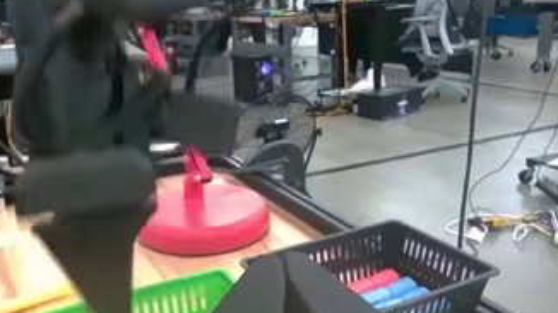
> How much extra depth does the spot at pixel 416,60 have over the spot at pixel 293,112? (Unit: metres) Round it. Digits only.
1.1
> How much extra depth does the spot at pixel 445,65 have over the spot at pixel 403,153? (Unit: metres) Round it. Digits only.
1.4
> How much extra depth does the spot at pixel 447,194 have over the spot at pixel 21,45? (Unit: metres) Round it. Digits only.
2.6
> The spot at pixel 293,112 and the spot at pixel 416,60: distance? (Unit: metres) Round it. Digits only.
1.6
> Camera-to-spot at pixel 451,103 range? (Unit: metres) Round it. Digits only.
5.0
